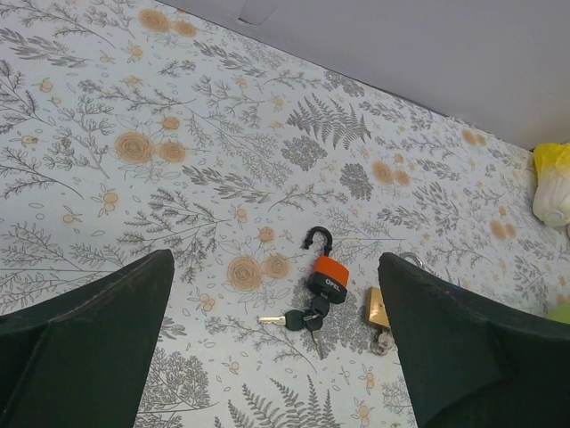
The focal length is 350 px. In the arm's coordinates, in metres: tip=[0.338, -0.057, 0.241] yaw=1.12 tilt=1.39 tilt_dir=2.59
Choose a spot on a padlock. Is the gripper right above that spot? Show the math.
Padlock: pixel (327, 281)
Where the gripper would land: (170, 335)
Offset right in the picture ~ 0.158 m
Offset up in the picture ~ 0.066 m
Picture right, in the arm's axes = (cos(yaw), sin(yaw)) = (cos(1.12), sin(1.12)) = (0.436, 0.900)
Picture up, in the arm's axes = (-sin(yaw), cos(yaw)) = (-0.900, 0.436)
Move = offset right * picture right + offset up * picture up = 0.158 * (0.436, 0.900) + 0.066 * (-0.900, 0.436) = (0.009, 0.171) m
Goal = tip + move = (0.338, -0.057) + (0.009, 0.171) = (0.347, 0.114) m
Length of the move = sqrt(0.009**2 + 0.171**2) = 0.171 m
Lined up (within 0.02 m)? 0.171 >= 0.02, so no
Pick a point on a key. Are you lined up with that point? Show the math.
Key: pixel (294, 318)
Where the gripper would land: (170, 335)
Offset right in the picture ~ 0.127 m
Offset up in the picture ~ 0.026 m
Picture right, in the arm's axes = (cos(yaw), sin(yaw)) = (cos(1.12), sin(1.12)) = (0.436, 0.900)
Picture up, in the arm's axes = (-sin(yaw), cos(yaw)) = (-0.900, 0.436)
Move = offset right * picture right + offset up * picture up = 0.127 * (0.436, 0.900) + 0.026 * (-0.900, 0.436) = (0.032, 0.126) m
Goal = tip + move = (0.338, -0.057) + (0.032, 0.126) = (0.370, 0.069) m
Length of the move = sqrt(0.032**2 + 0.126**2) = 0.130 m
Lined up (within 0.02 m)? 0.130 >= 0.02, so no
